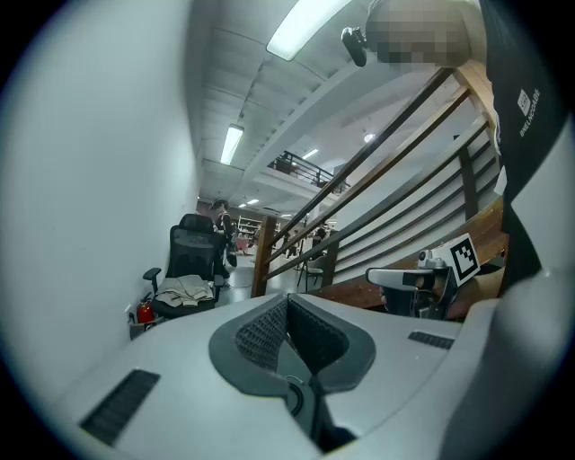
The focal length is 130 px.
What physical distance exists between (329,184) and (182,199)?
2405 mm

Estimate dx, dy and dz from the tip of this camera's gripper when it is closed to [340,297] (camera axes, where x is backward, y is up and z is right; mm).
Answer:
(-741, -441, 378)

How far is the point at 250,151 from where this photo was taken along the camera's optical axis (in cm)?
255.0

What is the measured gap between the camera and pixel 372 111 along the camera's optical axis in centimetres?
278.1

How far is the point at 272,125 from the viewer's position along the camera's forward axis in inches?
68.93

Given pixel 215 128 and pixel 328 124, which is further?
pixel 328 124

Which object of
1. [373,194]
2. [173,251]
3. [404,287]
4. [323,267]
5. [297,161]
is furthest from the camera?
[297,161]

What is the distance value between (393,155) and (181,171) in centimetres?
235.5

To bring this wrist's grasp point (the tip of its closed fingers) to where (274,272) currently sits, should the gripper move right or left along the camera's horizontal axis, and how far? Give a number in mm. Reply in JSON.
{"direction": "left", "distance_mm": 127}

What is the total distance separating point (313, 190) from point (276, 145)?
283.6 centimetres

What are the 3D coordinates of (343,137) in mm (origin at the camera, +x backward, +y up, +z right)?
(-3845, 2971, 1953)

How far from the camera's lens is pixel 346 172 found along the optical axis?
880 millimetres

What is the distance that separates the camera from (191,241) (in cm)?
126.1

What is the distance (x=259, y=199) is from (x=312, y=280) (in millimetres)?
4044

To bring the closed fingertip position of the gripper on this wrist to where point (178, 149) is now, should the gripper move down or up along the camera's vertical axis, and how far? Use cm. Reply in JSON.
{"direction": "up", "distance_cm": 95.9}

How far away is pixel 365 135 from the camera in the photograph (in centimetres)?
362.7

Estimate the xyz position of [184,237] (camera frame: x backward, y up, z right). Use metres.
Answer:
(-1.231, -0.109, -1.041)

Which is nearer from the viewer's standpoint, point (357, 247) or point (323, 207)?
point (357, 247)

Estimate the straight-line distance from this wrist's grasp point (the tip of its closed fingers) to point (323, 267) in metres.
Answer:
2.719

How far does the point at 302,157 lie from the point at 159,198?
483.4 centimetres

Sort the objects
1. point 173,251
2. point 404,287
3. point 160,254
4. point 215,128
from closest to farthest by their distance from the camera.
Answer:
1. point 404,287
2. point 173,251
3. point 160,254
4. point 215,128

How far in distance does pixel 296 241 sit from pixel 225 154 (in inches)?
77.03

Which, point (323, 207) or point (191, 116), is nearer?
point (191, 116)

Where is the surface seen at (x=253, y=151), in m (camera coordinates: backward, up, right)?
(-2.552, 1.559, -0.636)

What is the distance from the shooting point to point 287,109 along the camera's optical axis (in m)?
1.414

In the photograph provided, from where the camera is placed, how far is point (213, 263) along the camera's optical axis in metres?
1.335

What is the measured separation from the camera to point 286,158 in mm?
4303
